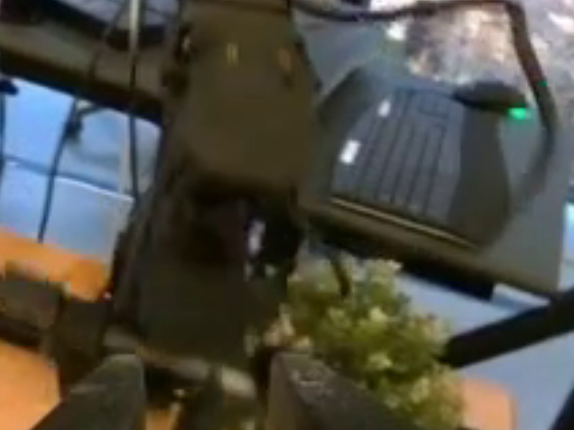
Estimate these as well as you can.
(1) Please report the distance between the lens and the point at [39, 187]. Measure in millimetres.
Solution: 2656
(2) Please compare the point at [358, 206] and the point at [385, 277] and say which is nearer to the camera.
Solution: point at [385, 277]
(3) In this picture, how far from the camera is the point at [223, 328] in millimetres?
Solution: 418
(4) Depth of the point at [448, 96] from the viewer in millimetres?
Solution: 1472
(5) What's the camera's distance to the point at [60, 274] in millimetres?
Solution: 904
